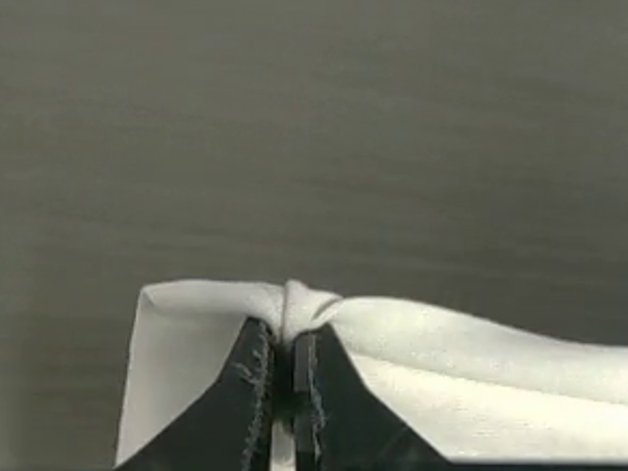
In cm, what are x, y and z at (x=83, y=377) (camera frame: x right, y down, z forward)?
(-13.8, 8.5, 50.8)

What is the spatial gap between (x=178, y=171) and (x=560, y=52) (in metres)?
0.320

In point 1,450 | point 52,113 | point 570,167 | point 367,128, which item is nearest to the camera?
point 1,450

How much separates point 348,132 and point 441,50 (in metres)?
0.104

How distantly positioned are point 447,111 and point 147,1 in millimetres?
227

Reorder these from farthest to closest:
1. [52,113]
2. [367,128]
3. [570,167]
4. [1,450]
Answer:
[570,167] > [367,128] > [52,113] > [1,450]

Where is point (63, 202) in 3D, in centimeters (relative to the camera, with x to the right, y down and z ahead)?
(-15.5, -2.1, 52.4)

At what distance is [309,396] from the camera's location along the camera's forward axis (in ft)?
0.341

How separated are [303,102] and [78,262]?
0.187 metres

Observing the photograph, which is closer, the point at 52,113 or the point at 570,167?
the point at 52,113

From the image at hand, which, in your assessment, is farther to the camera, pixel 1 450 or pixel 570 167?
pixel 570 167

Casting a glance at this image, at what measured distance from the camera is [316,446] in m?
0.089

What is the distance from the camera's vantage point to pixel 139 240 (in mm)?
534

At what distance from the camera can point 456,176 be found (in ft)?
2.014

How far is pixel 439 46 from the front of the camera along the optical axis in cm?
63.1

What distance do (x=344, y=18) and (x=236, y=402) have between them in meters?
0.541

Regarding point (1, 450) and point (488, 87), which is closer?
point (1, 450)

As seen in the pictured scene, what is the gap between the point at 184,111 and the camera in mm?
560

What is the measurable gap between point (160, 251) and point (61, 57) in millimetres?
141

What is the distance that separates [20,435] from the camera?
1.610ft

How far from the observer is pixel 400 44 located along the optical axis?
621 mm

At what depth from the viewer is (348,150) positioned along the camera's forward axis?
591mm

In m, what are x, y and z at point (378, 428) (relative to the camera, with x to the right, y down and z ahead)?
(0.007, 0.021, 0.093)
